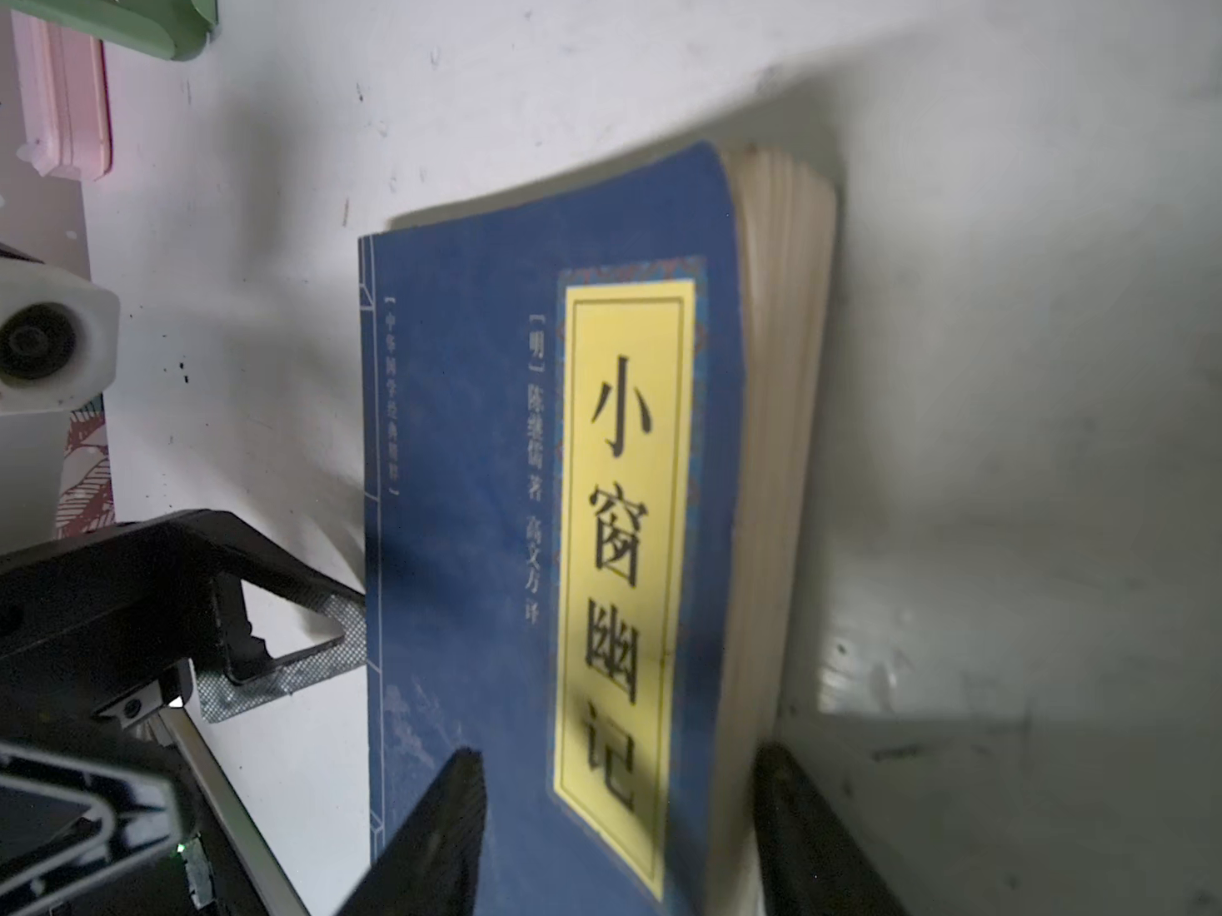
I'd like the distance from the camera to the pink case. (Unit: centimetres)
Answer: 33.0
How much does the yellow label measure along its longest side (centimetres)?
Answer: 9.1
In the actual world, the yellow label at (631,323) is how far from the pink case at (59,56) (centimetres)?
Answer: 45.7
